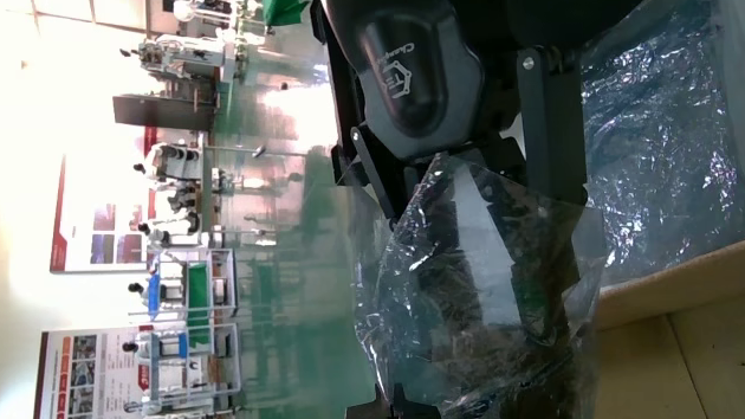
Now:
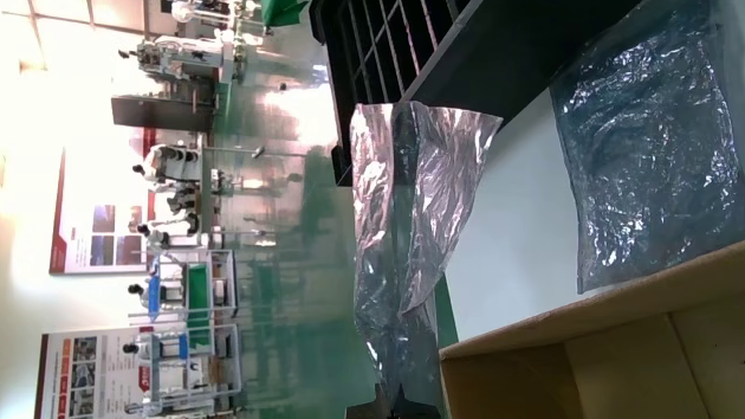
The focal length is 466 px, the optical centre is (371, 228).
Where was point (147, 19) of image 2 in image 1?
[149, 18]
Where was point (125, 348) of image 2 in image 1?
[125, 347]
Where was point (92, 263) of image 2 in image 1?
[93, 261]
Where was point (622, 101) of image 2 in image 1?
[622, 101]
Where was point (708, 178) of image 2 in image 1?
[708, 179]
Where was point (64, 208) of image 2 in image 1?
[65, 207]
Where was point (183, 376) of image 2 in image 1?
[183, 375]
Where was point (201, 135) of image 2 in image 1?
[202, 134]
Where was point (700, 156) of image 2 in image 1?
[699, 157]
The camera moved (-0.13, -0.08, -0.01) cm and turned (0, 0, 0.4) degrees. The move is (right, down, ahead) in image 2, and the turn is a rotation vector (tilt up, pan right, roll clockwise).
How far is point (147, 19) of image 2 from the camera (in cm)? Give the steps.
Same point in image 1: (149, 18)
Lens distortion: small
Corrected for the turn = (149, 18) rotated by (0, 0, -0.4) degrees = (148, 20)
Parallax in x = 148 - 147 = 1 px, too small to triangulate
Depth by eye: about 669.6 cm
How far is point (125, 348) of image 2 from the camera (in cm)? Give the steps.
Same point in image 1: (125, 347)
Lens distortion: small
Corrected for the turn = (125, 347) rotated by (0, 0, -0.4) degrees = (126, 349)
Parallax in x = 126 - 125 = 1 px, too small to triangulate
Depth by eye: about 609.5 cm
